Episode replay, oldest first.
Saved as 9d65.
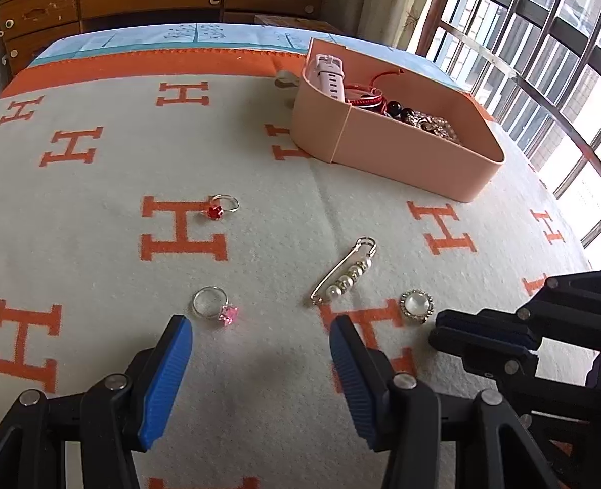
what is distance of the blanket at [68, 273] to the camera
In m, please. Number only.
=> 0.125
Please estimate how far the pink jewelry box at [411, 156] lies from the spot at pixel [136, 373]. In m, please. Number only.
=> 0.202
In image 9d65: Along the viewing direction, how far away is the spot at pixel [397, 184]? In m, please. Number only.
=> 0.220
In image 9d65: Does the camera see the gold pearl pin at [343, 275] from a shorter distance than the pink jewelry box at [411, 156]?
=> yes
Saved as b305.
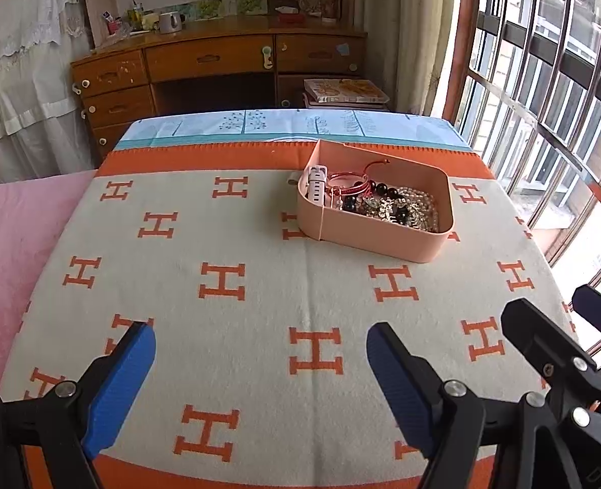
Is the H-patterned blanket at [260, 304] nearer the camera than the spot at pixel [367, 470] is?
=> no
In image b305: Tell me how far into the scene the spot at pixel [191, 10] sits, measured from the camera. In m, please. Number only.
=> 1.201
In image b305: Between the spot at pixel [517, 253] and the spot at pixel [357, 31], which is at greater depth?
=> spot at pixel [357, 31]
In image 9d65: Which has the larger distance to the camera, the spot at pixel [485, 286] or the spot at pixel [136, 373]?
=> spot at pixel [485, 286]
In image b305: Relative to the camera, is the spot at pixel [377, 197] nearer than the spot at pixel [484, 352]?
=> no
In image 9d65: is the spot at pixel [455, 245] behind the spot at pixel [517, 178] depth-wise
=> no
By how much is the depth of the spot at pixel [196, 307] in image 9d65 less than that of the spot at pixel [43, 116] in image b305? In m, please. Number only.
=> 0.754
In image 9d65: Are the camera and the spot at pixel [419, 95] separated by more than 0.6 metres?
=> no
